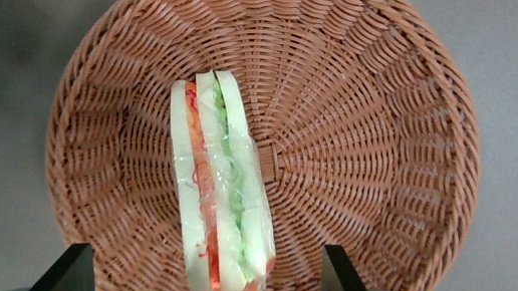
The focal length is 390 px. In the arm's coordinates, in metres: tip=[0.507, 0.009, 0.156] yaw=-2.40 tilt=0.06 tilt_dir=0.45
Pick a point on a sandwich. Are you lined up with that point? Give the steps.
Sandwich: pixel (219, 185)
Going straight down, the gripper lands at: (222, 204)
Gap right in the picture ≈ -0.002 m
Gap up in the picture ≈ 0.008 m
Picture right, in the arm's axes = (cos(yaw), sin(yaw)) = (cos(-2.40), sin(-2.40)) = (-0.737, -0.675)
Picture up, in the arm's axes = (-sin(yaw), cos(yaw)) = (0.675, -0.737)
Move = gap right × picture right + gap up × picture up = -0.002 × (-0.737, -0.675) + 0.008 × (0.675, -0.737) = (0.007, -0.005) m
Goal = tip + move = (0.507, 0.009) + (0.007, -0.005) = (0.514, 0.004) m
Distance to move = √(0.007² + (-0.005)²) = 0.009 m
Lined up (within 0.02 m)? 0.009 < 0.02, so yes
